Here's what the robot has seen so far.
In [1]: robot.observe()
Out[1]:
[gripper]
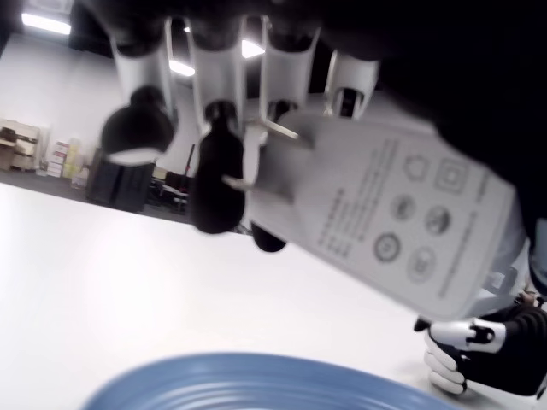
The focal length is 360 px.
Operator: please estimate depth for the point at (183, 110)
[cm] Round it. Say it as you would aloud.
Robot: Four hundred forty-three centimetres.
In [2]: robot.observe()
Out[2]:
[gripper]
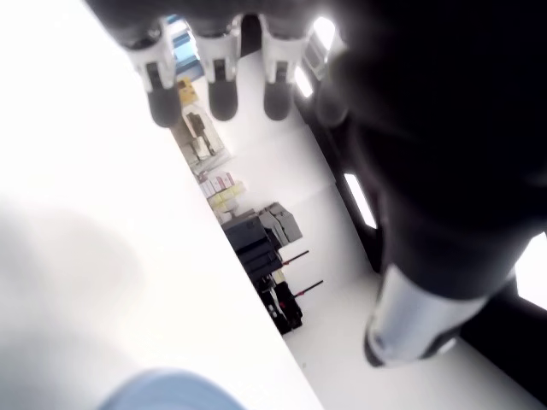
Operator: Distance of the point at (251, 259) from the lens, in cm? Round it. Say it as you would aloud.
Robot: Three hundred sixty-four centimetres.
